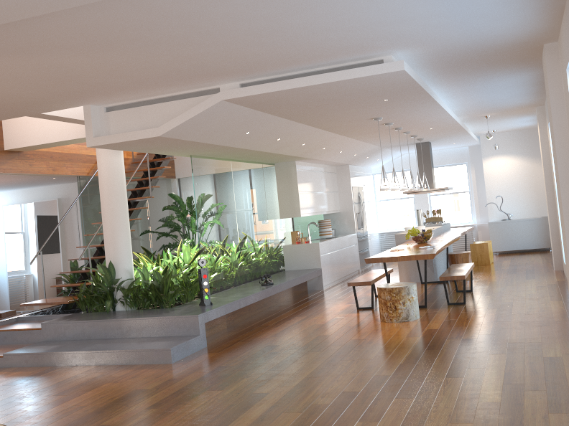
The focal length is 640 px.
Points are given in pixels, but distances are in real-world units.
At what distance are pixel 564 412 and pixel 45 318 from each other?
661 cm

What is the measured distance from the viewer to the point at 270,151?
917 cm

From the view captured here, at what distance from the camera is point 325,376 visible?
17.2ft

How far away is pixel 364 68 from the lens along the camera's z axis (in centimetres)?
569

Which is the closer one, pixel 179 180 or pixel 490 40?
pixel 490 40

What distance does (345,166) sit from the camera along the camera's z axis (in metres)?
13.3

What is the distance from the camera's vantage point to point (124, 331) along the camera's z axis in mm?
7297

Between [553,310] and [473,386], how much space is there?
2906mm

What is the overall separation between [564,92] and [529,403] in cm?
304

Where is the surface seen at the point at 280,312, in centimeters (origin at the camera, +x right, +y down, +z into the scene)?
(-5, 139, 896)

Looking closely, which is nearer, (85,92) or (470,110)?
(85,92)

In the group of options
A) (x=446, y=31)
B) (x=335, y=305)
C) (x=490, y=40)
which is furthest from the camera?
(x=335, y=305)

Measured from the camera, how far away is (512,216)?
14104mm

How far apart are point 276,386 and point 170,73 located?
112 inches

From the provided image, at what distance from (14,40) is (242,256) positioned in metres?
5.77

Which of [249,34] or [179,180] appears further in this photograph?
[179,180]

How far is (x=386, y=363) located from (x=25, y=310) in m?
9.16

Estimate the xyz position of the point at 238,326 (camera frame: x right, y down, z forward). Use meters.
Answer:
(-0.57, 1.44, 8.15)

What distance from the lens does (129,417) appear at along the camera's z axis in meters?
4.74

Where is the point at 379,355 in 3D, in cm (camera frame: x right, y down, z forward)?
(86, 129, 577)

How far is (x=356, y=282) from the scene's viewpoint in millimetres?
8273

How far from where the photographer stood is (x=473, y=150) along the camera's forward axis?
583 inches

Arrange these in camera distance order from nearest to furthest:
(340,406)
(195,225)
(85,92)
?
(340,406) < (85,92) < (195,225)
